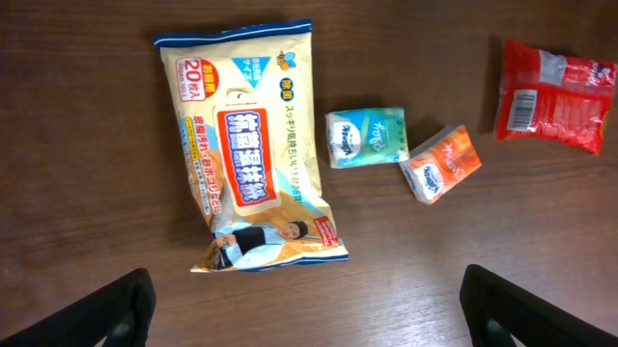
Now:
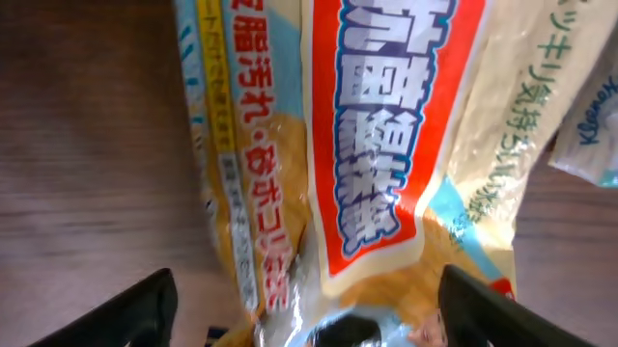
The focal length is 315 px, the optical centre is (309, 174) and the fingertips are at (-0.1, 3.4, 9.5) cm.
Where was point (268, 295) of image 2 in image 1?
[213, 208]
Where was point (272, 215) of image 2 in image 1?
[211, 179]
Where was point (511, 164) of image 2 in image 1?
[295, 159]
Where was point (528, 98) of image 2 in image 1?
[290, 137]
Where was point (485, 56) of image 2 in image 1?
[273, 127]
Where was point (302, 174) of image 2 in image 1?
[221, 169]
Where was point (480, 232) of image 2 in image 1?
[309, 198]
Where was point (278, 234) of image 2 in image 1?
[214, 185]
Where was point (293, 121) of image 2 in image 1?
[215, 152]
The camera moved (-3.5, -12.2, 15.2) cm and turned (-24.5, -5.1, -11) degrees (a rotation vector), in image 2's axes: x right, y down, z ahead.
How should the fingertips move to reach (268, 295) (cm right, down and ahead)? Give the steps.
In image 1: (213, 208)
Lens distortion: small
Corrected for the turn = (213, 208) rotated by (24.5, 5.1, 11) degrees = (247, 54)
Disparity in y = 54 − 295 = -241 px
Pixels from centre = 54 − 174 = -120 px
Depth = (focal length × move down − pixels from centre × move ahead) ÷ disparity = (315 × (-12.2) − (-120) × 15.2) ÷ (-241) = (-3843 − (-1824)) ÷ (-241) = -2019 ÷ (-241) = 8.4 cm
Right of the camera = (x − centre x) × depth ÷ focal length = (268 − 309) × 8.4 ÷ 315 = -1.1 cm
Down from the camera = (y − centre y) × depth ÷ focal length = (295 − 174) × 8.4 ÷ 315 = 3.2 cm
Offset = (right, down, depth) − fingertips = (-1.1, 3.2, 8.4) − (-0.1, 3.4, 9.5) = (-1.0, -0.2, -1.1) cm
Between the fingers? yes
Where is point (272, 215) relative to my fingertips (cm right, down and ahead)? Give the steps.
In image 1: (211, 179)
Lens distortion: small
Corrected for the turn = (211, 179) rotated by (24.5, 5.1, 11) degrees = (248, 20)
Disparity in y = 20 − 215 = -195 px
Pixels from centre = 20 − 174 = -154 px
Depth = (focal length × move down − pixels from centre × move ahead) ÷ disparity = (315 × (-12.2) − (-154) × 15.2) ÷ (-195) = (-3843 − (-2340.8)) ÷ (-195) = -1502.2 ÷ (-195) = 7.7 cm
Right of the camera = (x − centre x) × depth ÷ focal length = (272 − 309) × 7.7 ÷ 315 = -0.9 cm
Down from the camera = (y − centre y) × depth ÷ focal length = (215 − 174) × 7.7 ÷ 315 = 1.0 cm
Offset = (right, down, depth) − fingertips = (-0.9, 1.0, 7.7) − (-0.1, 3.4, 9.5) = (-0.8, -2.4, -1.8) cm
Between the fingers? no
